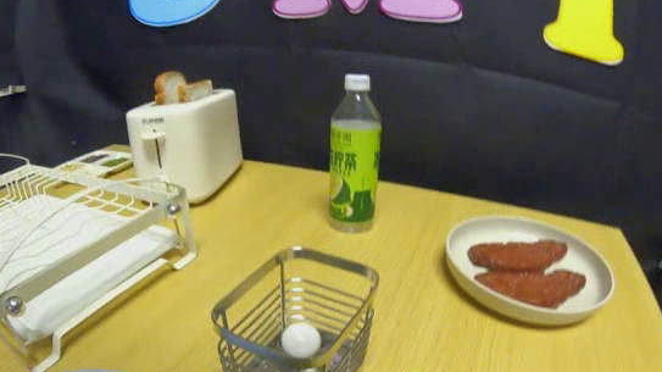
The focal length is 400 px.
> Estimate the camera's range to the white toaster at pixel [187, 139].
20.1 inches
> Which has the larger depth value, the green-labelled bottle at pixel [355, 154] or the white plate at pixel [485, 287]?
The green-labelled bottle
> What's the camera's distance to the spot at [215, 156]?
22.8 inches
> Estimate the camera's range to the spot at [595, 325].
12.2 inches
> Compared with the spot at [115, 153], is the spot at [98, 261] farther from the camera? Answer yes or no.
No
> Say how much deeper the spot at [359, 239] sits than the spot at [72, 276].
4.8 inches
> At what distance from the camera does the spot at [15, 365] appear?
9.1 inches
